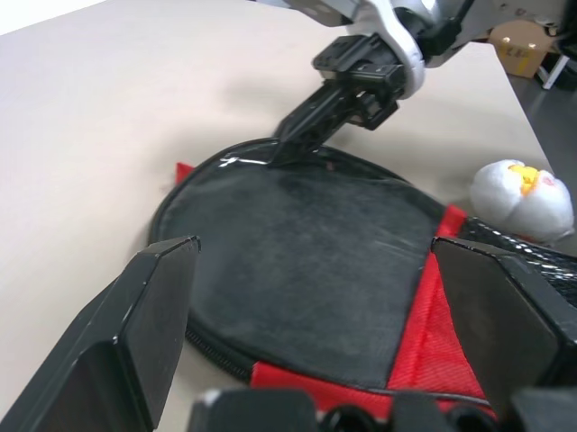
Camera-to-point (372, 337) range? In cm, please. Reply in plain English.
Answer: Roughly 17.6 cm from the viewpoint.
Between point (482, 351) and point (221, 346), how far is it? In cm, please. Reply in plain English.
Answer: Just about 11.5 cm.
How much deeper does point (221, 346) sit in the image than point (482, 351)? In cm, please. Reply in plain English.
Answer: 8.4 cm behind.
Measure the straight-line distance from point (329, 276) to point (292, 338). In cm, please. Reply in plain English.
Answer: My estimate is 4.5 cm.
